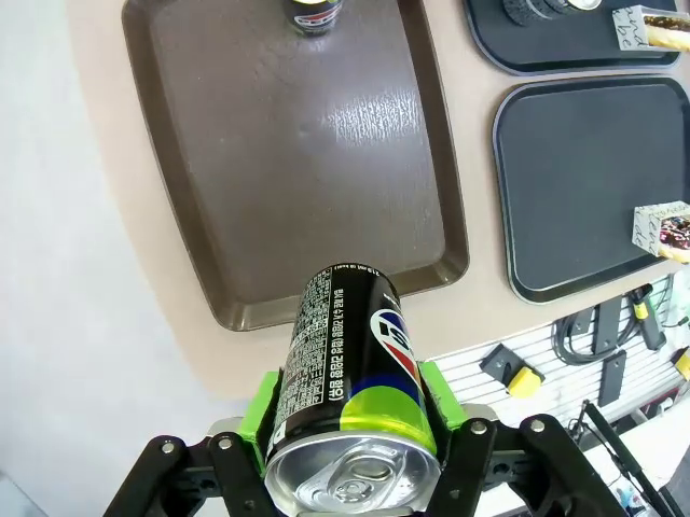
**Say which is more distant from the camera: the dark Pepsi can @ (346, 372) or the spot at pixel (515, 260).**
It would be the spot at pixel (515, 260).

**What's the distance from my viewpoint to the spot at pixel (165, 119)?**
It's roughly 34.8 centimetres from the lens.

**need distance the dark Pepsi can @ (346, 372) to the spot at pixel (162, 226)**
About 35.7 centimetres apart.

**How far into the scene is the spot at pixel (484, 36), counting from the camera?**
33.4 centimetres from the camera.

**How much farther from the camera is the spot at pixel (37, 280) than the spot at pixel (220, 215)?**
Around 67.4 centimetres, I think.

